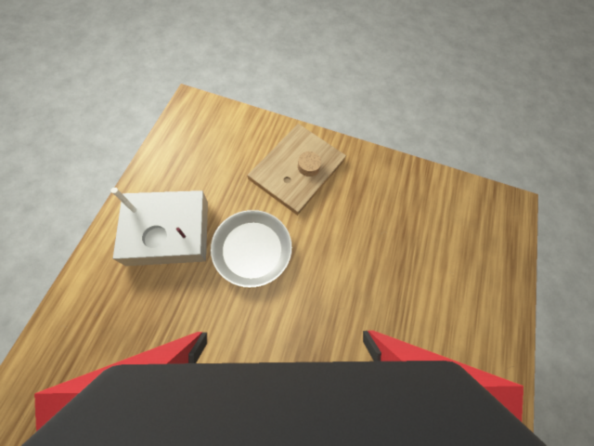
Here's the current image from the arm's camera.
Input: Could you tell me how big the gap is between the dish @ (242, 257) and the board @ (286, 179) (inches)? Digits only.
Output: 1
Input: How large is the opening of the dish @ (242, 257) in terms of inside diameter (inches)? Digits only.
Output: 4
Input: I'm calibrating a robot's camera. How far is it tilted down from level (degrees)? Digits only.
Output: 68
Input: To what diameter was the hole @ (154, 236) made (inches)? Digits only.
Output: 1
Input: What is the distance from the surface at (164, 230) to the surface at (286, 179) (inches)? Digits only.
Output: 7
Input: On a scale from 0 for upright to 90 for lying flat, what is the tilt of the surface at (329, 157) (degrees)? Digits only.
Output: 90
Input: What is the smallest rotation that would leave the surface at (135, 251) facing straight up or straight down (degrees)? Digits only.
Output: 0
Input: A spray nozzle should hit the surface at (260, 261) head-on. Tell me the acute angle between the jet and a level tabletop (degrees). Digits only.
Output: 90
